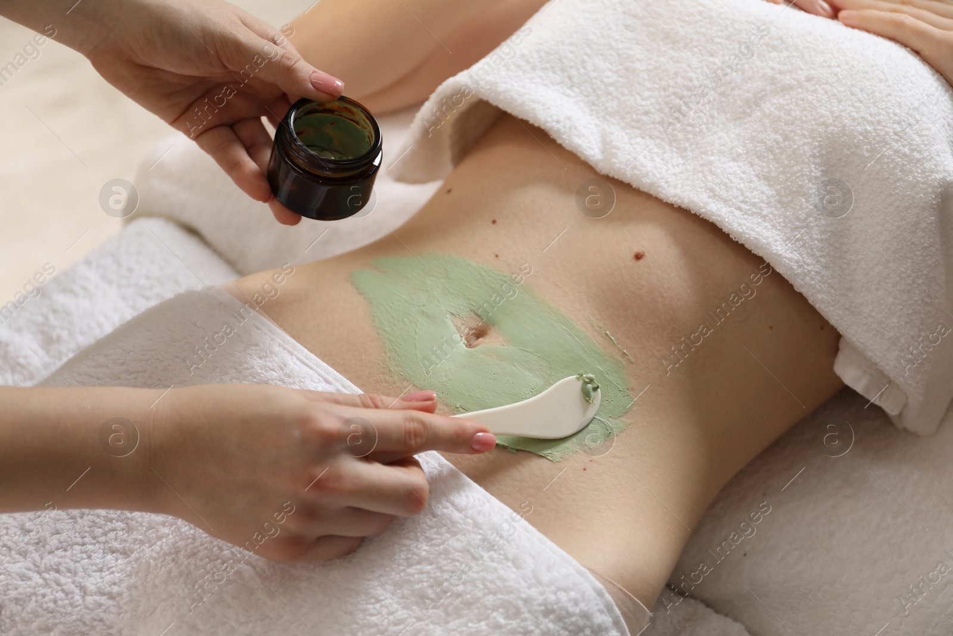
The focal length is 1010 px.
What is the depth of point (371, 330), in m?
0.520
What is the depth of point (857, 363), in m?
0.556
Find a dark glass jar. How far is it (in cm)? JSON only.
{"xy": [325, 158], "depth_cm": 49.9}
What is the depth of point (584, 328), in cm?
52.6
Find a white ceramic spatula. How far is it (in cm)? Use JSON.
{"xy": [543, 412], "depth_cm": 49.7}
